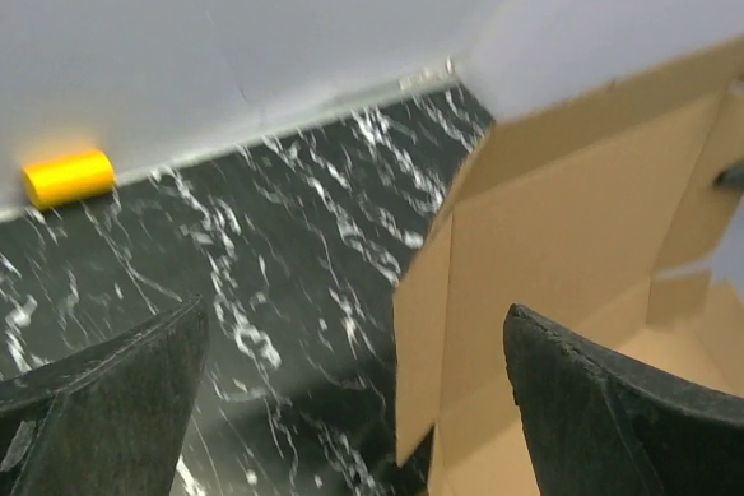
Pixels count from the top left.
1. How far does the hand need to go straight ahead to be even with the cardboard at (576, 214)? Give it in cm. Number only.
14.2
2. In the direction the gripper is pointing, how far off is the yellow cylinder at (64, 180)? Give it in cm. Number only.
19.8
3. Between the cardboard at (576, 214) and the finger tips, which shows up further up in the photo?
the cardboard at (576, 214)
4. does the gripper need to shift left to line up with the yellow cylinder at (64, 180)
yes
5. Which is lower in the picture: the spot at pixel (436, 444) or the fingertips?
the spot at pixel (436, 444)
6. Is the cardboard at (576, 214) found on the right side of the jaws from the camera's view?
yes
